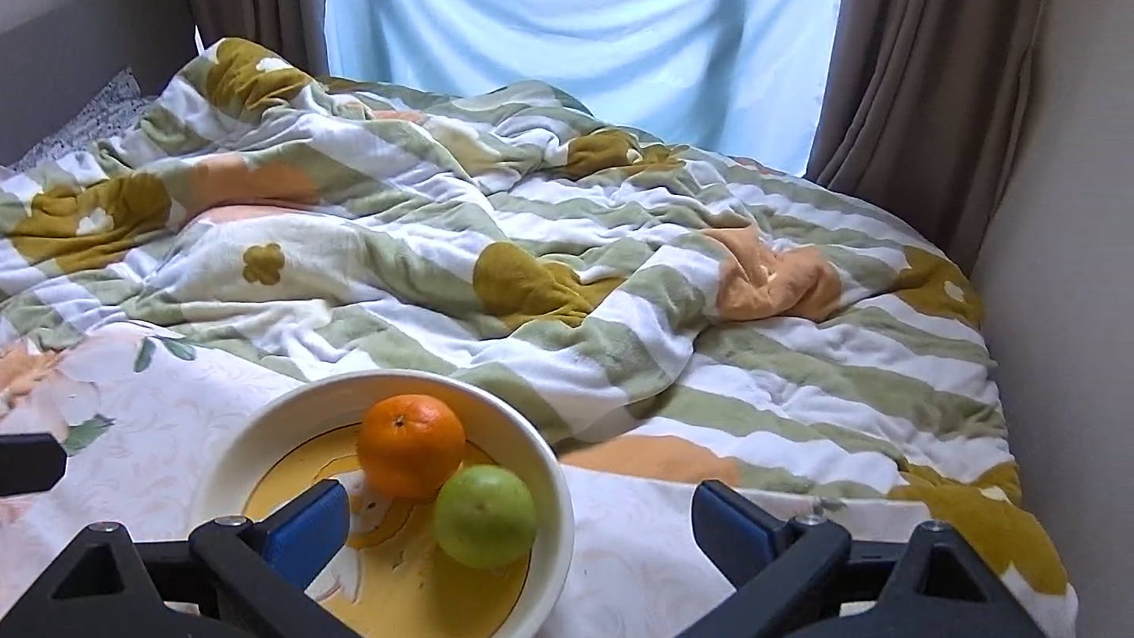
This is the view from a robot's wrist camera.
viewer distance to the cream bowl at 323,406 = 33 cm
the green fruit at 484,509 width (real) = 5 cm
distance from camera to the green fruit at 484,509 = 26 cm
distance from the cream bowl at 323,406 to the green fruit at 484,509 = 13 cm
